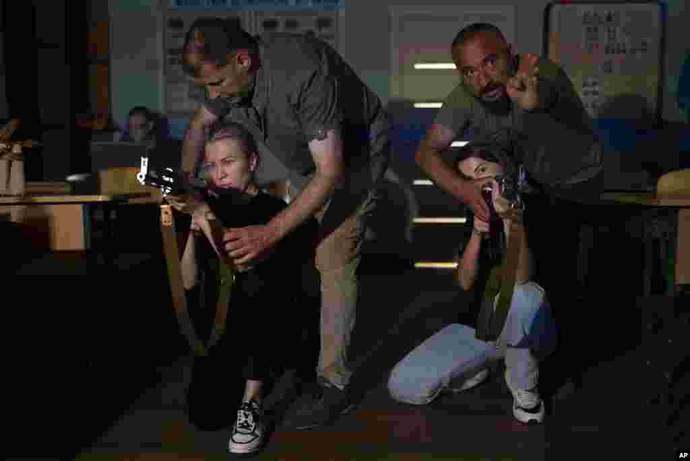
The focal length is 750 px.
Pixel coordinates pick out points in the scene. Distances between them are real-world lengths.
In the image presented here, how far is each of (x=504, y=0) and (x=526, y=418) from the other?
4.14 meters

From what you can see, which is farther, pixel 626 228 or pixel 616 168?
pixel 616 168

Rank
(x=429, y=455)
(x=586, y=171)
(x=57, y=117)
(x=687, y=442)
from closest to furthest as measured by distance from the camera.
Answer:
(x=687, y=442), (x=429, y=455), (x=586, y=171), (x=57, y=117)

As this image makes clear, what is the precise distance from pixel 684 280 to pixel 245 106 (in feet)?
5.47

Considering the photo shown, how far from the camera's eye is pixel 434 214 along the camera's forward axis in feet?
18.4

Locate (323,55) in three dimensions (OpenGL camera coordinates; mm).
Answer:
(-59, 487, -2098)

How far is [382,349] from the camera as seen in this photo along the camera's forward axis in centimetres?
315

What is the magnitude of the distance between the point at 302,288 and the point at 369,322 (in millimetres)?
1301

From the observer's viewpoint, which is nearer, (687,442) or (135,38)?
(687,442)

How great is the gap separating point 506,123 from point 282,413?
119 cm

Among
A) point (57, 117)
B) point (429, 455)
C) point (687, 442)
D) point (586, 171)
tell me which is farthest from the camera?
point (57, 117)

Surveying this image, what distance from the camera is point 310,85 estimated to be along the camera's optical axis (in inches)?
79.8

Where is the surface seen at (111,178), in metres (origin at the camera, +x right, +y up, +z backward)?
(-1.14, 0.25, -3.69)

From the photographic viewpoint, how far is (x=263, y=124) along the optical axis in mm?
2145

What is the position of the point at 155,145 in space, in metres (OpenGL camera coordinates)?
(-1.35, 0.61, -5.36)

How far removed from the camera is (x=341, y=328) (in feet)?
7.39

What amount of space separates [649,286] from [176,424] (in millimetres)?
1849

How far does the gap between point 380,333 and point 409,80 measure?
8.95ft

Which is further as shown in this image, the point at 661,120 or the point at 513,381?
the point at 661,120

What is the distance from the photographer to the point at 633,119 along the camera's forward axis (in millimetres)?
5559

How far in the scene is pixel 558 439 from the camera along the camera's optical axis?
81.4 inches

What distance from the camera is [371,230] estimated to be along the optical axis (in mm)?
5602

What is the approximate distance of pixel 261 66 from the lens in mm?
2057
